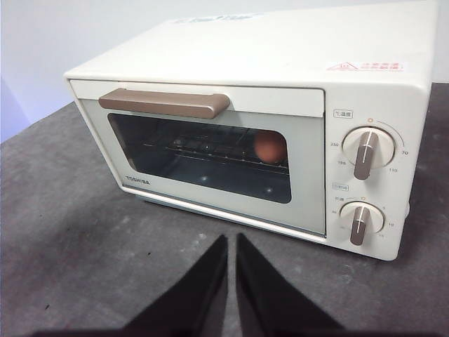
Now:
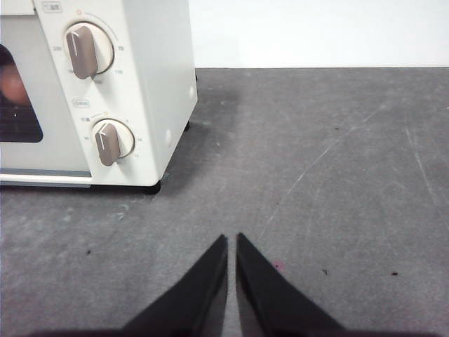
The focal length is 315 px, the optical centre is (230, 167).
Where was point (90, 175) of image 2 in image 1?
[324, 237]
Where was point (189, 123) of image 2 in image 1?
hidden
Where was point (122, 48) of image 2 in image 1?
[406, 153]
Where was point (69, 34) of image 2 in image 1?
[363, 146]
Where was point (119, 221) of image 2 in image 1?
[348, 285]
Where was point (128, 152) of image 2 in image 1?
[375, 231]
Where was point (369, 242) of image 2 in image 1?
out of view
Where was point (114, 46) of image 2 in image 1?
[396, 149]
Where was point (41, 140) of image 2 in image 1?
[287, 202]
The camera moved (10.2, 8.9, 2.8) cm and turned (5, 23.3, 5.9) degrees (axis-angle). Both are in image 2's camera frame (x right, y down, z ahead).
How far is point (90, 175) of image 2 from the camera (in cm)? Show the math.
In image 1: (324, 237)
Lens distortion: small
Without the rotation = (324, 237) rotated by (-5, -23.3, -5.9) degrees = (202, 260)
Parallax in x = 202 - 90 = 112 px
Pixels from centre = 202 - 230 = -28 px
Depth = (focal length * move right - pixels from centre * move ahead) / parallax = (315 * 10.2 - (-28) * 2.8) / 112 = (3213 - (-78.4)) / 112 = 3291.4 / 112 = 29.4 cm
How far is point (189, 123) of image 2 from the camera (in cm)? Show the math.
In image 1: hidden, so can't triangulate
Depth by eye ~ 46.9 cm
